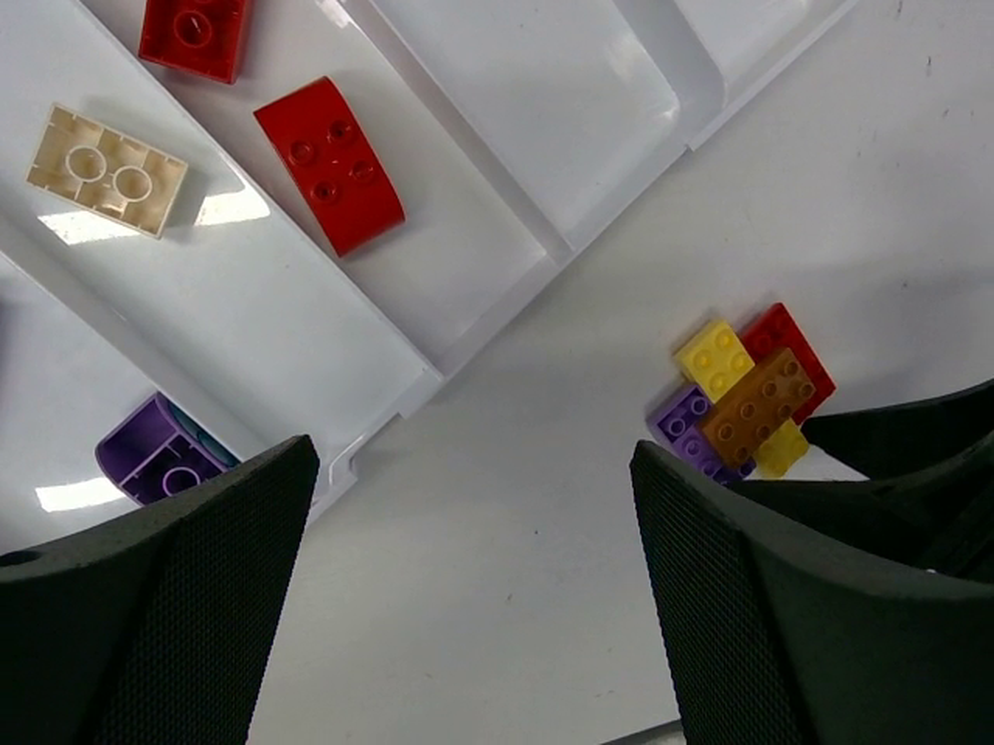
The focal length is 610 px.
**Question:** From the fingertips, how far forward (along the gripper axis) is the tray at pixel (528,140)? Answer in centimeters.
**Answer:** 18.3

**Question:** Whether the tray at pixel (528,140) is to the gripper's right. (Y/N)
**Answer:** Y

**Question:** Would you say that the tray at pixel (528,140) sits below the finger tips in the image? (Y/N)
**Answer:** N

